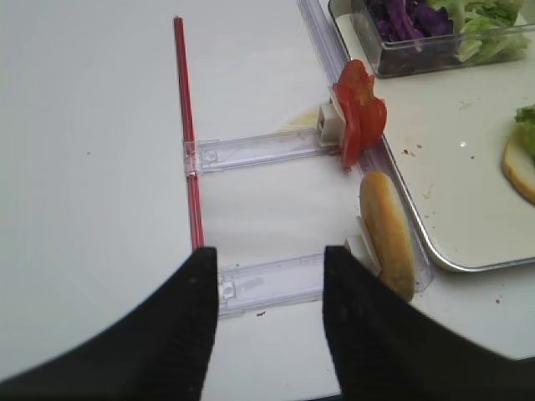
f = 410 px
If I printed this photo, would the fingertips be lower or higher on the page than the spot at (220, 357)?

higher

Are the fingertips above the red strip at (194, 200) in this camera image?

no

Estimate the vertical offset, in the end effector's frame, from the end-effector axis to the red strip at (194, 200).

8.4 cm down

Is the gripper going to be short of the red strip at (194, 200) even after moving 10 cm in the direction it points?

yes

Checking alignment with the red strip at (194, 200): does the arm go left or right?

left

